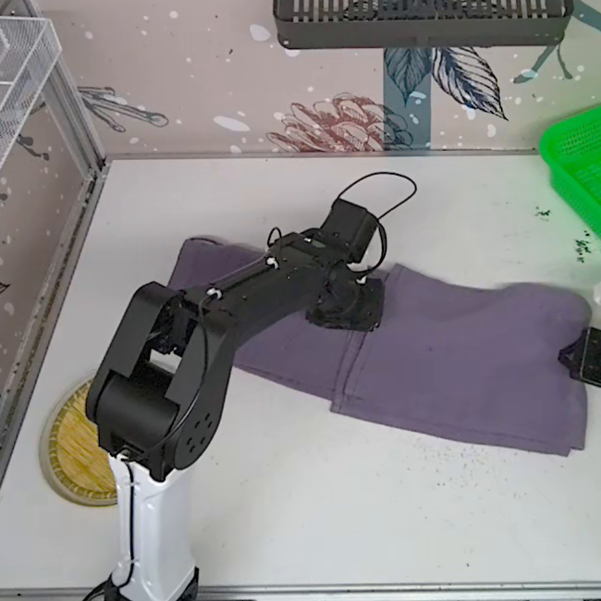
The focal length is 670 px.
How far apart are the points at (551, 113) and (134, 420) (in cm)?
93.7
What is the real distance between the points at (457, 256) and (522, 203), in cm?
16.4
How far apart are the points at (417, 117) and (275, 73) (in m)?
0.270
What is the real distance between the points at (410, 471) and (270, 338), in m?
0.271
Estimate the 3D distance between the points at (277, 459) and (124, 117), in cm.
69.8
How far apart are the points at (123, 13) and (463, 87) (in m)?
0.584
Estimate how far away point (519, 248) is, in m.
1.107
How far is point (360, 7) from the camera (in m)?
1.092
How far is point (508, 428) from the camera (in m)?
0.885
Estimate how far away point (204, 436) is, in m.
0.559
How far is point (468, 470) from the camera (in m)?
0.871
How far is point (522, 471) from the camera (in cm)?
87.2
